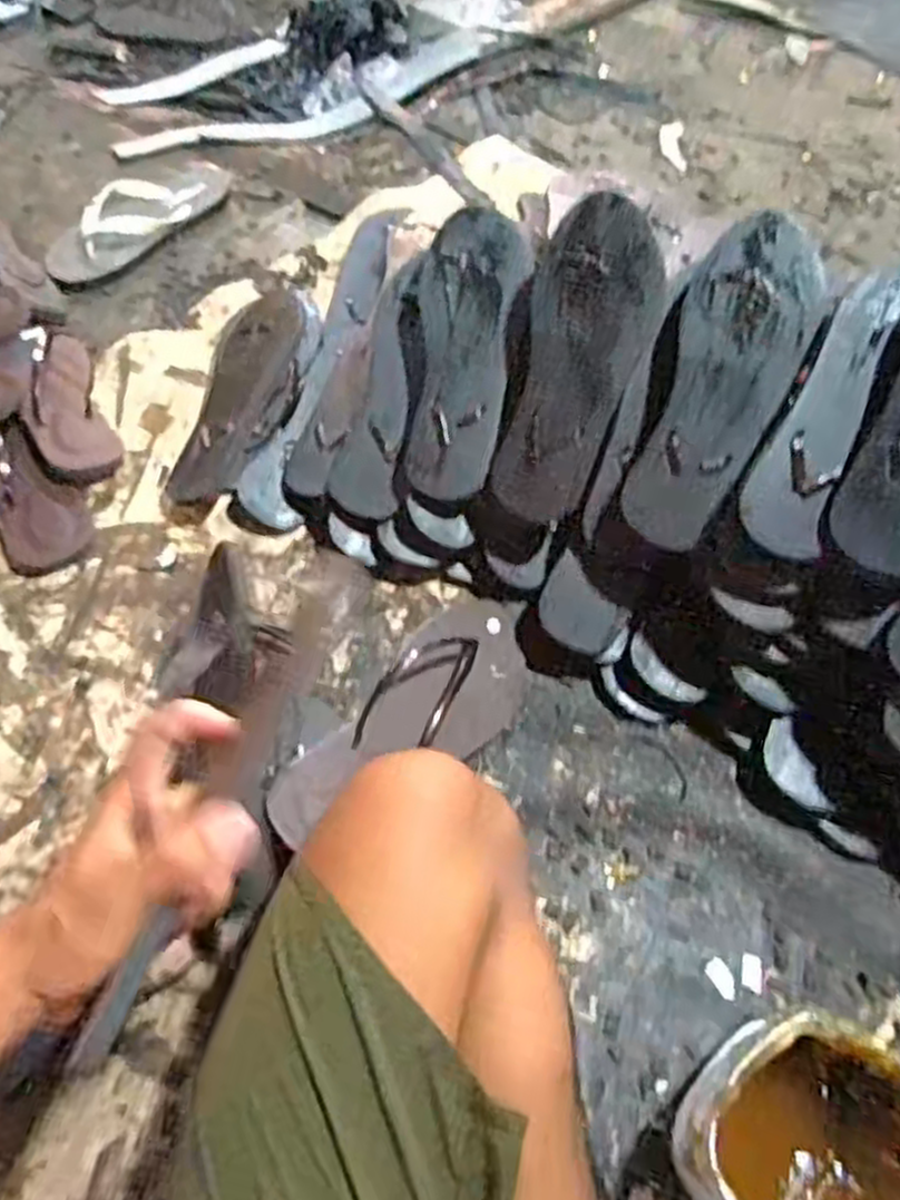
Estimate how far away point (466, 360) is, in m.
0.725
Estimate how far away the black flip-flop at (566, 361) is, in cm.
68.2
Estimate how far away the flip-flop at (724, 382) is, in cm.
63.0
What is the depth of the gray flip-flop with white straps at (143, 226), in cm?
106.5
